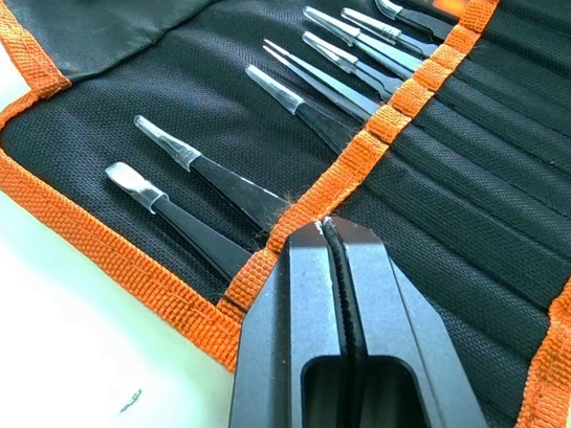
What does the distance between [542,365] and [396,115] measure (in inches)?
3.04

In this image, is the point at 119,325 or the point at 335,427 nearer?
the point at 335,427

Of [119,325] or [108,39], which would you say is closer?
[119,325]

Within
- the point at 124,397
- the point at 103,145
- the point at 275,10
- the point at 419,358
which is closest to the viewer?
the point at 419,358

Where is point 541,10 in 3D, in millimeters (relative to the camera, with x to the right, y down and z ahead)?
(96, -76, 151)

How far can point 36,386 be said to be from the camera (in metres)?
0.089

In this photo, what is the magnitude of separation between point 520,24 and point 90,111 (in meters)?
0.155

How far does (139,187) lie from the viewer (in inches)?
4.28

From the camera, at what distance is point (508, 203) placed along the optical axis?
0.114 metres

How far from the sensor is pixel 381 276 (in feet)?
0.238

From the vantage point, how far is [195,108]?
0.423 feet

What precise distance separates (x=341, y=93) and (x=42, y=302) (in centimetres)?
10.2

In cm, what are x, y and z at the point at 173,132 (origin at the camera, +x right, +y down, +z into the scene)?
(-3.4, -2.5, 12.3)

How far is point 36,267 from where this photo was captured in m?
0.101

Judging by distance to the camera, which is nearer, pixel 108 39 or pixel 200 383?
pixel 200 383

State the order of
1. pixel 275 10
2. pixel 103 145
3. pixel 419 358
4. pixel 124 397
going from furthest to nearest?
pixel 275 10
pixel 103 145
pixel 124 397
pixel 419 358

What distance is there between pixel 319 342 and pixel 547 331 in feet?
0.217

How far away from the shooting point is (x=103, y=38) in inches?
5.46

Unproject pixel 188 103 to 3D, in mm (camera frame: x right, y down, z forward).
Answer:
(-31, -35, 130)

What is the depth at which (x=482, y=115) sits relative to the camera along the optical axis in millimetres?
131

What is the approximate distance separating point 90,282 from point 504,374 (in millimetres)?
98

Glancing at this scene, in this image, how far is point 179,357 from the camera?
94 millimetres

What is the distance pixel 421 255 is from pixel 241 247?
4.7 cm
